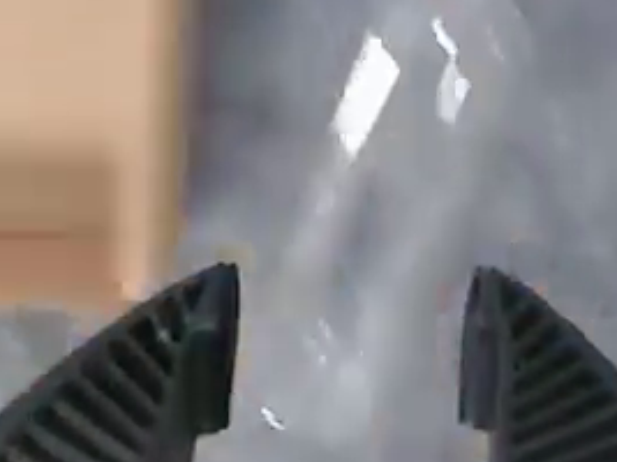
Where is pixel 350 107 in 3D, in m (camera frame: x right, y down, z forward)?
(0.009, -0.028, 0.232)

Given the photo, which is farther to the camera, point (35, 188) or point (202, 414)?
point (35, 188)

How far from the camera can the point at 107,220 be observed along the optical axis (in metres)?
0.238

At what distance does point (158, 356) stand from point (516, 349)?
40mm

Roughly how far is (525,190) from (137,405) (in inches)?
5.65

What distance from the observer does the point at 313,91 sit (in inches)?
9.15

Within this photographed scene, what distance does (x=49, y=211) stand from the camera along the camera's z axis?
0.781ft

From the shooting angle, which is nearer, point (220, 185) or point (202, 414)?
point (202, 414)

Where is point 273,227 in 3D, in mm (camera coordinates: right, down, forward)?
(-8, -1, 238)

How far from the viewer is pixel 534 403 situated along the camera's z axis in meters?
0.110

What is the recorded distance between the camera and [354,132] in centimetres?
23.3

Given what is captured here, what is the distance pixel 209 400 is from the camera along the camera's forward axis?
0.123 m

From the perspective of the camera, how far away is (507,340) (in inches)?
4.75

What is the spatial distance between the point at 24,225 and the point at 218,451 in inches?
2.69

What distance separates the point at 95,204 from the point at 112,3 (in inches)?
1.78

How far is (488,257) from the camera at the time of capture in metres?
0.236
